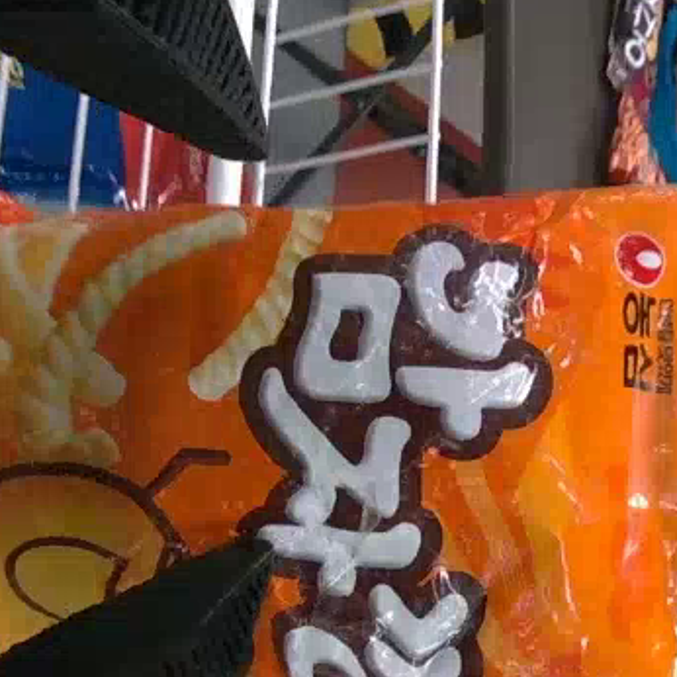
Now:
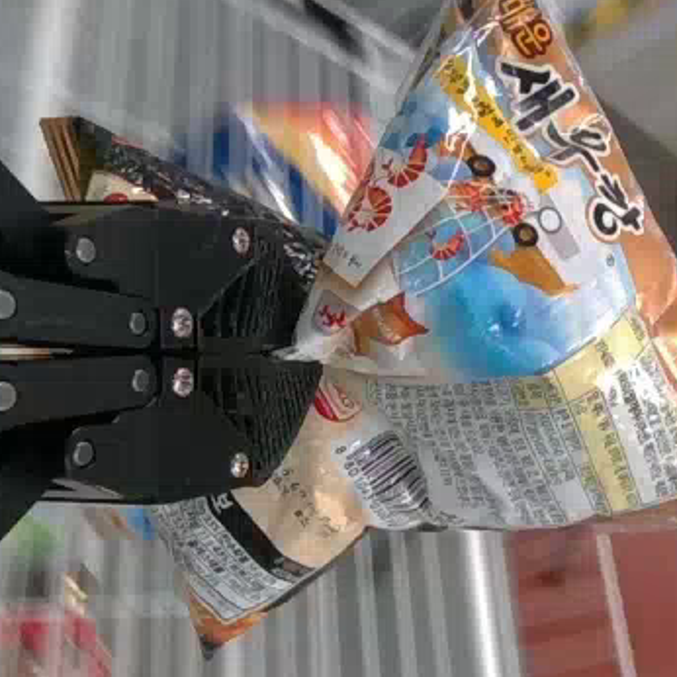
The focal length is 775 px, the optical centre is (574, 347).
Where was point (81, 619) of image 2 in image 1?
out of view
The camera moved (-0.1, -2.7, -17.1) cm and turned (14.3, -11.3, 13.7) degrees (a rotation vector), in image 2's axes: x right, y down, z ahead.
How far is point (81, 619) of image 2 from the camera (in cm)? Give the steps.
Match in image 1: out of view, so can't triangulate
Estimated depth ≈ 58.7 cm
